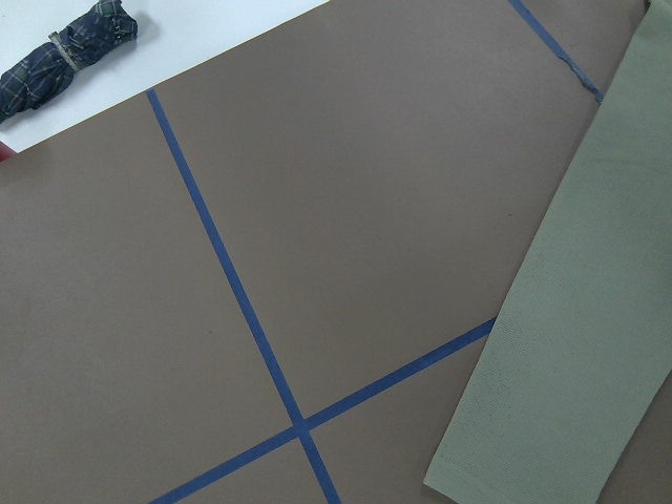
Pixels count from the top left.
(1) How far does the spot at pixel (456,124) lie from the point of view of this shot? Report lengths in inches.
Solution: 19.2
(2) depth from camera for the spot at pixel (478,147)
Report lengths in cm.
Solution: 47.8
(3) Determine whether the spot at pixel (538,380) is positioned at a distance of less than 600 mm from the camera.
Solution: Yep
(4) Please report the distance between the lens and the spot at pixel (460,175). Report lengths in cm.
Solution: 47.0
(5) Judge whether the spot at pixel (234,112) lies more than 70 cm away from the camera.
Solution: Nope
